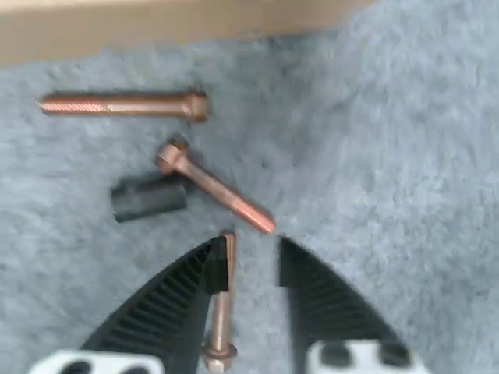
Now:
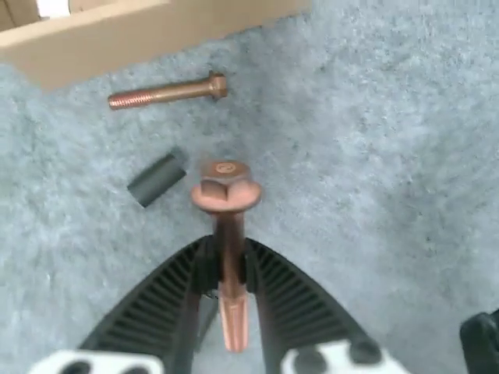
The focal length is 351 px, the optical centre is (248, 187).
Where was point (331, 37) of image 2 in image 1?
[358, 66]
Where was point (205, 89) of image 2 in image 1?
[177, 109]
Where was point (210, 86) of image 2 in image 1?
[184, 107]
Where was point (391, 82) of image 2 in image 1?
[418, 137]
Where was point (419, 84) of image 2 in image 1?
[451, 145]
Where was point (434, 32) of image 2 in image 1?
[483, 84]
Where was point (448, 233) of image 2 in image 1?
[436, 322]
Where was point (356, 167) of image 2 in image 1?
[351, 232]
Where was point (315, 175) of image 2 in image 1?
[299, 236]
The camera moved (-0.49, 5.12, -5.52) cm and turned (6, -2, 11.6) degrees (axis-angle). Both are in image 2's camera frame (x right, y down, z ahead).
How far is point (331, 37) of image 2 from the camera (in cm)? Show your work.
Match in image 1: (358, 66)
Lens distortion: small
With the camera's turn undone = (358, 66) rotated by (-6, 2, -11.6) degrees = (345, 84)
Parallax in y = 84 − 37 = 47 px
Pixels from centre = 84 − 187 = -103 px
Depth = (focal length × move down − pixels from centre × move ahead) / parallax = (351 × 5.12 − (-103) × (-5.52)) / 47 = (1797.12 − 568.56) / 47 = 1228.56 / 47 = 26.1 cm
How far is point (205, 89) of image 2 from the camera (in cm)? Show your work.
Match in image 1: (177, 109)
Lens distortion: small
With the camera's turn undone = (177, 109) rotated by (-6, 2, -11.6) degrees = (180, 161)
Parallax in y = 161 − 89 = 72 px
Pixels from centre = 161 − 187 = -26 px
Depth = (focal length × move down − pixels from centre × move ahead) / parallax = (351 × 5.12 − (-26) × (-5.52)) / 72 = (1797.12 − 143.52) / 72 = 1653.6 / 72 = 23.0 cm
